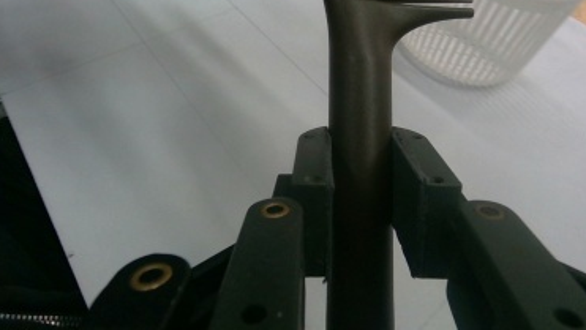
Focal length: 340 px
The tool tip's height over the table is 0.116 m.
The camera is 0.211 m above the table.
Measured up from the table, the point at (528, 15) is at 0.079 m.
